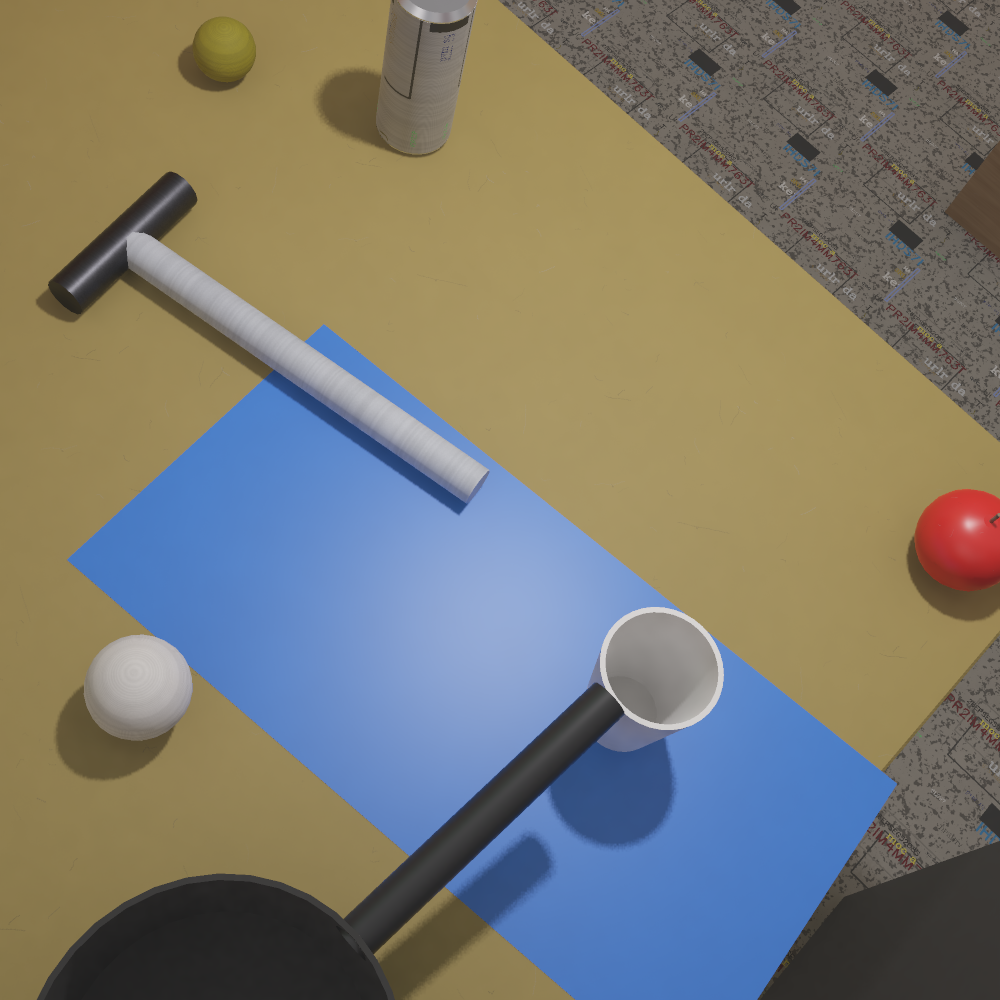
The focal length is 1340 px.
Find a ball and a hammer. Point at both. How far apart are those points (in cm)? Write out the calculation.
Ball: at (224, 49), depth ≈ 90.1 cm
Hammer: at (251, 330), depth ≈ 83.1 cm
Gap in the image plane ≈ 20.0 cm
Depth gap = 90.1 - 83.1 = 7.0 cm
Straight-line distance = sqrt(gap in the image plane^2 + depth gap^2) = sqrt(20.0^2 + 7.0^2) = 21.2 cm
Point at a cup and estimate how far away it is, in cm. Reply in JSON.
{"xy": [657, 675], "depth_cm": 78.3}
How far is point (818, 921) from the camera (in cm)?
158.5
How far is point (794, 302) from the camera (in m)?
0.940
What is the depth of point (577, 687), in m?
0.797
